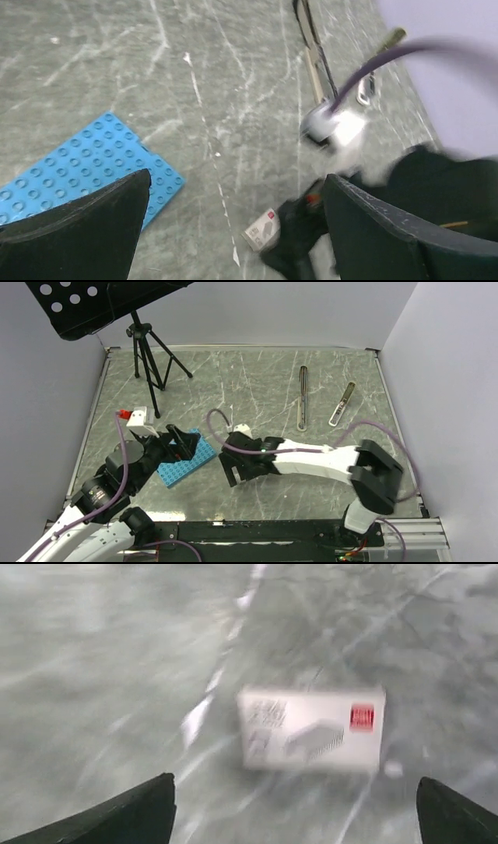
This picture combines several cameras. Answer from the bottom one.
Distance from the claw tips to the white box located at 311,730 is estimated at 23 mm.
